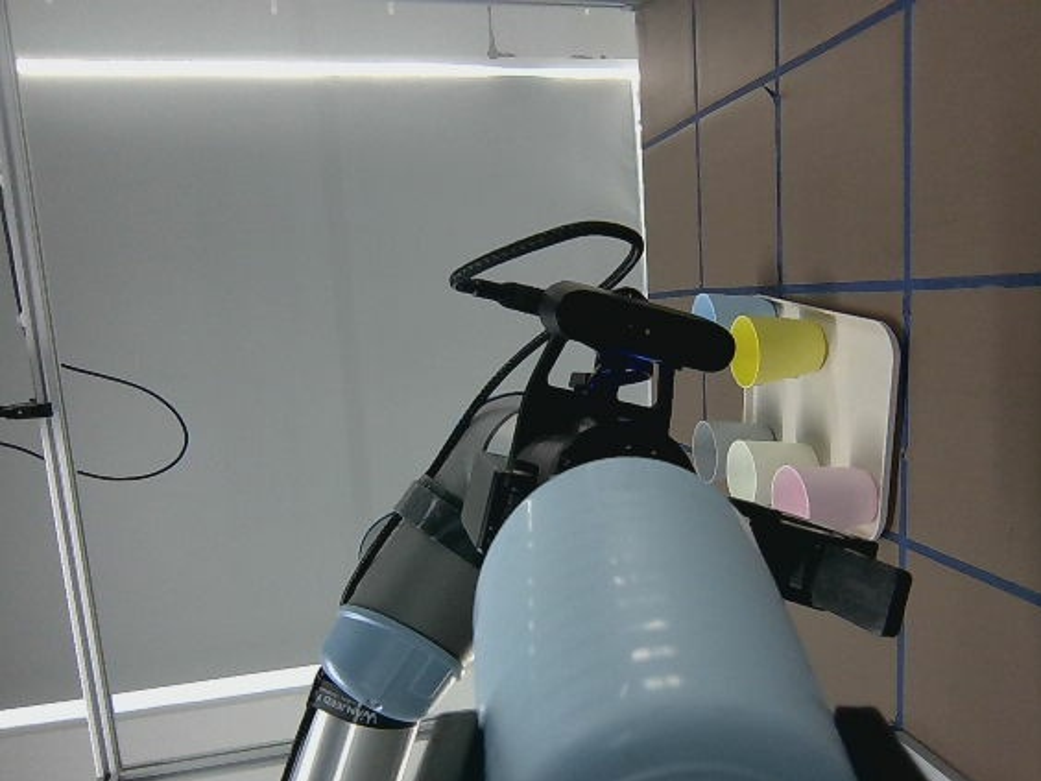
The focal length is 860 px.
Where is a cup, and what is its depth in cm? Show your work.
Position in the image: (777, 349)
Edges: (778, 318), (778, 379)
Span in pixels = 379 − 318 = 61 px
True span ≈ 6.5 cm
Depth = focal length × true span / span in pixels = 860 × 6.5 / 61 = 91.6 cm
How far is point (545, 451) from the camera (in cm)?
36.9
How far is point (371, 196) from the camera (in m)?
2.05
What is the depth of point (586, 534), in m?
0.17
